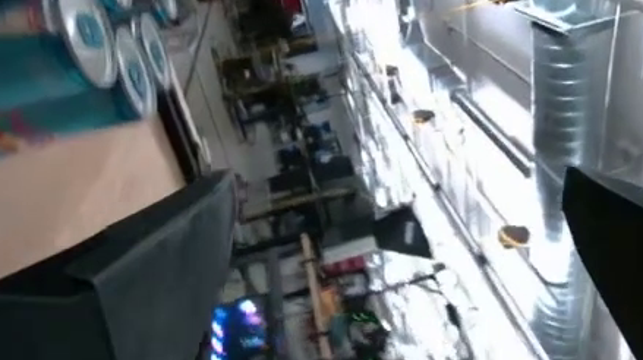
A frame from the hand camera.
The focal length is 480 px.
**tool tip to the blue-tabbed soda can at x=144, y=28, distance please
A: 24.5 centimeters
B: 13.8 centimeters**
A

